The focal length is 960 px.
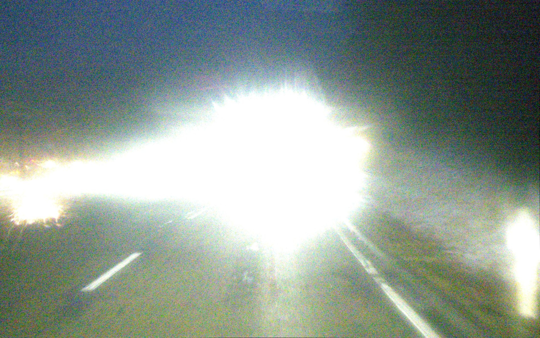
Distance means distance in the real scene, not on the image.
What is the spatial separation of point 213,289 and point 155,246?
5095mm

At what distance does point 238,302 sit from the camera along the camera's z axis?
33.5 ft

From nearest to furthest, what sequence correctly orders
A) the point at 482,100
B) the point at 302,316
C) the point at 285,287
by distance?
the point at 302,316, the point at 285,287, the point at 482,100

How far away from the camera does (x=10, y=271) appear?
1239cm

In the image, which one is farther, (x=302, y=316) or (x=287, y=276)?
(x=287, y=276)

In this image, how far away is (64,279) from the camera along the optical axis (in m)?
11.1

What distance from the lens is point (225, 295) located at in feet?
34.4

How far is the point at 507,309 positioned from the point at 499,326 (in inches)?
53.6

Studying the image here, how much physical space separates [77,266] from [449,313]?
18.7 ft

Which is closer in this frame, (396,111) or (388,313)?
(388,313)

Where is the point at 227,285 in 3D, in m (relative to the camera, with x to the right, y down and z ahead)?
(-0.47, 1.37, 11.06)

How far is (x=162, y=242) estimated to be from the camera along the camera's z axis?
16.7m

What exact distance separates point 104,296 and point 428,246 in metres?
6.28

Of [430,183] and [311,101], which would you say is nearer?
[430,183]

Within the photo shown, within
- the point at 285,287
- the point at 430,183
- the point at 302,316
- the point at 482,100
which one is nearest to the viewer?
the point at 302,316

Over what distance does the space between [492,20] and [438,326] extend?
64.5 ft

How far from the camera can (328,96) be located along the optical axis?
62034mm

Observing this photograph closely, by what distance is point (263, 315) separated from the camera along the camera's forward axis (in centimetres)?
926

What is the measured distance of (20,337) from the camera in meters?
8.16

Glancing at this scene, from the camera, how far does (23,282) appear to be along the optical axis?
37.1 feet

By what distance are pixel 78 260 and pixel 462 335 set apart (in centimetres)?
685

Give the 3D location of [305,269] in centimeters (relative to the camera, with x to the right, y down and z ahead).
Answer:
(51, 140, 1314)

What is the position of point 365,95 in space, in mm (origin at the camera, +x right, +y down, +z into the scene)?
(6249, -4461, 61945)
